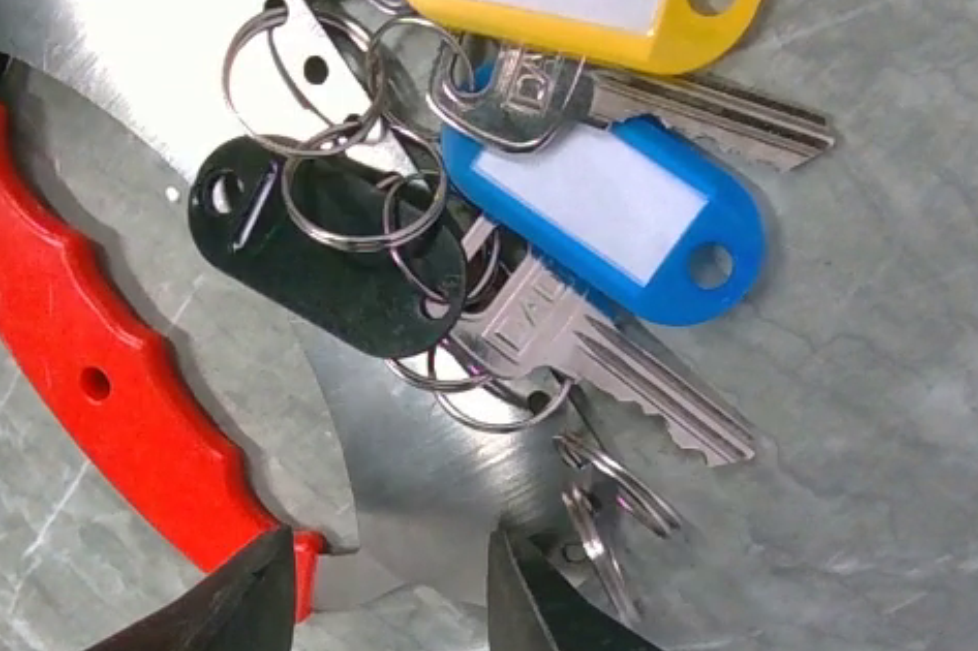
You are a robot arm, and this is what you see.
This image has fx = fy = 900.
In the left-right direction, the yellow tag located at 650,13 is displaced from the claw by 34 mm right.
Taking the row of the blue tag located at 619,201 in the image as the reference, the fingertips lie below it.
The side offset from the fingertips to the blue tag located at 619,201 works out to 32 mm right.
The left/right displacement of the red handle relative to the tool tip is 55 mm left.
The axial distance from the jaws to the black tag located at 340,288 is 26 mm.
